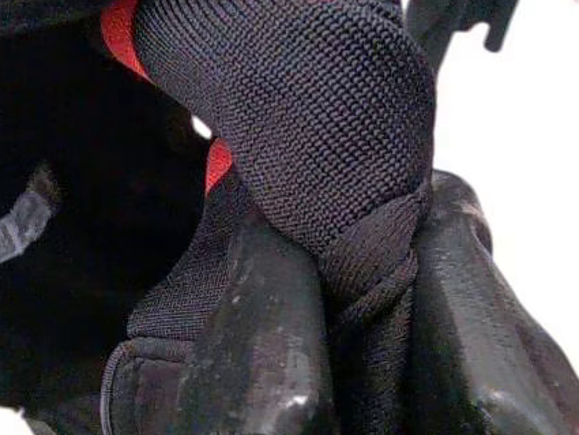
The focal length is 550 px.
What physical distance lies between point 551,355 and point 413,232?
0.071 ft

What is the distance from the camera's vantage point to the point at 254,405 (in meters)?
0.06

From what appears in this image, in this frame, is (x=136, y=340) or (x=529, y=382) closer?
(x=529, y=382)

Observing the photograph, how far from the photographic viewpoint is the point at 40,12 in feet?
0.23

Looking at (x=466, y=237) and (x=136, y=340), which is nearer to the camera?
(x=466, y=237)

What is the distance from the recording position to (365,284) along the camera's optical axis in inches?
2.77

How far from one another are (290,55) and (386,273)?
0.03 meters

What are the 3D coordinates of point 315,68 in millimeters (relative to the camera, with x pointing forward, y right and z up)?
(66, 3, 18)

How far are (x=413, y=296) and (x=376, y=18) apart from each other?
35 mm

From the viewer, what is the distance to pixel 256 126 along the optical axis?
71 mm

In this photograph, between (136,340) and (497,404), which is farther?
(136,340)

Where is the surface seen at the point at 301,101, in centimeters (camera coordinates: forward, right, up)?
(6.7, 0.1, 1.4)

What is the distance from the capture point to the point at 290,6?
0.07m

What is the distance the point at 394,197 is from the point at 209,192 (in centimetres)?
5.4

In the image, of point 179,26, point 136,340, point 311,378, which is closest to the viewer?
point 311,378

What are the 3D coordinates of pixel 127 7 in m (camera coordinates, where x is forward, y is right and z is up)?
(0.082, -0.025, 0.032)

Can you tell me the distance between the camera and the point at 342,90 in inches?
2.61

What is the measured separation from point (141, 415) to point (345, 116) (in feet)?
0.34

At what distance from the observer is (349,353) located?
0.07 meters

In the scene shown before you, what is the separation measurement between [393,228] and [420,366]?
0.056 ft

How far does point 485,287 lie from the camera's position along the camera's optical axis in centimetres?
6.7

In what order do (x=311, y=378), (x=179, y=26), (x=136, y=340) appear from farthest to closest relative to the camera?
(x=136, y=340) > (x=179, y=26) > (x=311, y=378)

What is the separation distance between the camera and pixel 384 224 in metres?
0.07
